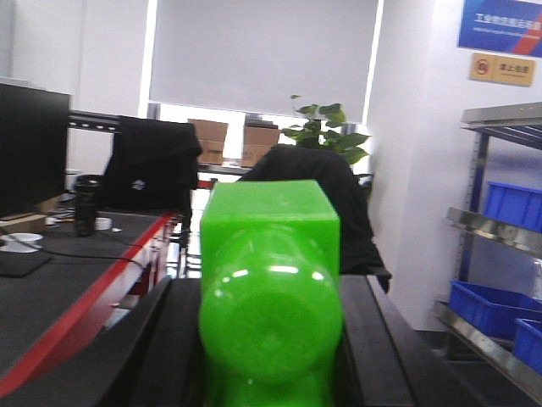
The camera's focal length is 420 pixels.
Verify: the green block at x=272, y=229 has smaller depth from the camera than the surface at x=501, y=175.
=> yes
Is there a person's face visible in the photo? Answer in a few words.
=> No, no face is visible.
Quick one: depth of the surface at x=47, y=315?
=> It's about 0.81 m away.
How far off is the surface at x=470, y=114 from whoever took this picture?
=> 2.09 m from the camera.
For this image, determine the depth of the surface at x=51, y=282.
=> It's 0.97 m away.
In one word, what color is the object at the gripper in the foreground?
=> Green
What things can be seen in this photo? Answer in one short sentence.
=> There is a bright green object, a dark table with a red edge, black chairs, a leafy plant, cardboard boxes, and metal shelves with blue bins.
